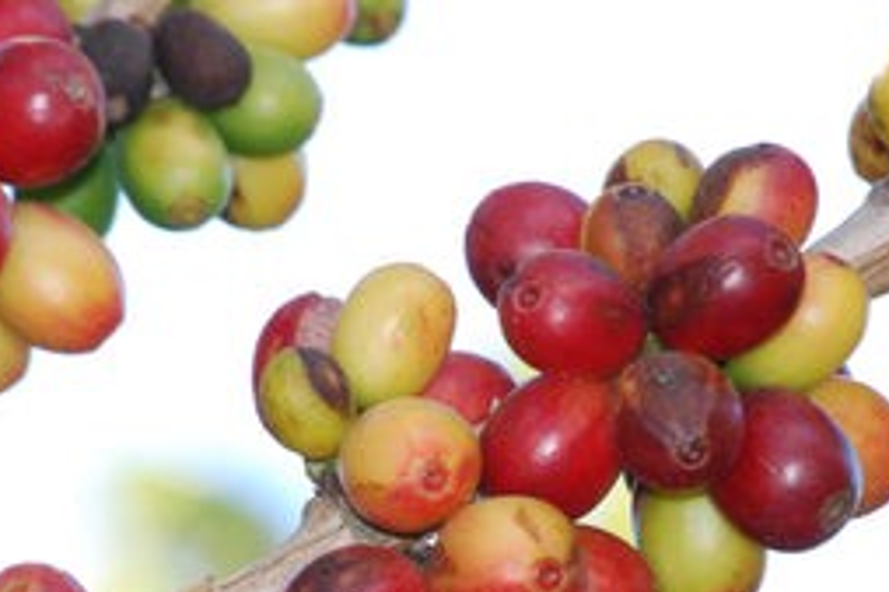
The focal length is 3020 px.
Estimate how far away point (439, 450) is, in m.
0.27
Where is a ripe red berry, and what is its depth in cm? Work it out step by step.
Position in the image: (789, 474)
Opposite edges: (785, 390), (792, 548)
Span in pixels = √((792 - 785)² + (548 - 390)²) = 158 px
Physical span ≈ 1.4 cm
Distance from the camera = focal length · physical span / span in pixels = 3020 · 1.4 / 158 = 26.8 cm
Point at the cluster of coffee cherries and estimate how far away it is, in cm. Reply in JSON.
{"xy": [544, 450], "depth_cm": 26.6}
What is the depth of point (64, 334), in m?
0.30
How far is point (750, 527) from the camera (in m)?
0.27
